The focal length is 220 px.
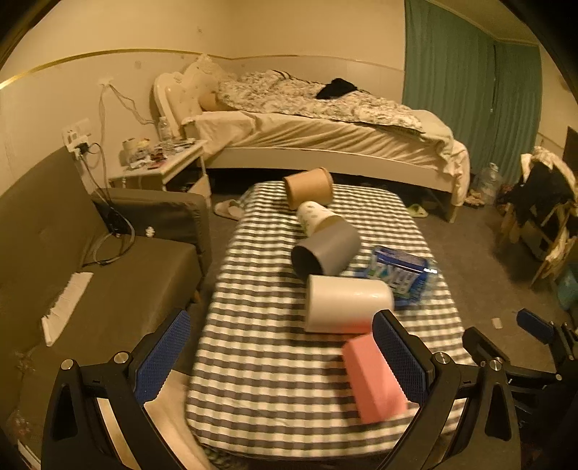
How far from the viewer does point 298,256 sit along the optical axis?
1.086 ft

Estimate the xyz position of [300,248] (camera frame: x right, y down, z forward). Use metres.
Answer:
(0.028, 0.001, 0.320)

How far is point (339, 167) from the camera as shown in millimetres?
1258

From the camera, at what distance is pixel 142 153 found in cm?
87.0

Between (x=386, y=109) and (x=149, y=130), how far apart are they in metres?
1.649

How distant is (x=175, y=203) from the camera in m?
0.675

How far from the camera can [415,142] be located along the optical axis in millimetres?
1071

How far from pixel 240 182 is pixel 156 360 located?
1.663 meters

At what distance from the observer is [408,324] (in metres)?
0.272

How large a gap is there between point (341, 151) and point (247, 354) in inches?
49.55

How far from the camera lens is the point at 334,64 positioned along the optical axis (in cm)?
187.1

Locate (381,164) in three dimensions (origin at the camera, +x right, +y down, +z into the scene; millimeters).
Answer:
(620, -508, 1198)

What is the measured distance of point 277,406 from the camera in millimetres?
203

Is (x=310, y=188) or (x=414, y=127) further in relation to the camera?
(x=414, y=127)

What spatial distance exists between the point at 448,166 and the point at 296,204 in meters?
1.324

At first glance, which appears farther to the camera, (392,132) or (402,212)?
(392,132)

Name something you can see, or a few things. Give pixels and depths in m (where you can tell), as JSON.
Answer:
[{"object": "cluttered chair", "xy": [542, 203]}, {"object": "grey cup", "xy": [325, 251], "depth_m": 0.298}, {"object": "patterned paper cup", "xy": [316, 215], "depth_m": 0.365}, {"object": "grey sofa", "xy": [90, 289], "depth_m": 0.537}, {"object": "nightstand", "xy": [167, 165], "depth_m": 0.878}, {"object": "bed", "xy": [325, 123], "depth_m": 1.123}]

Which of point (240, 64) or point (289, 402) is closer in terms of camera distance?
point (289, 402)
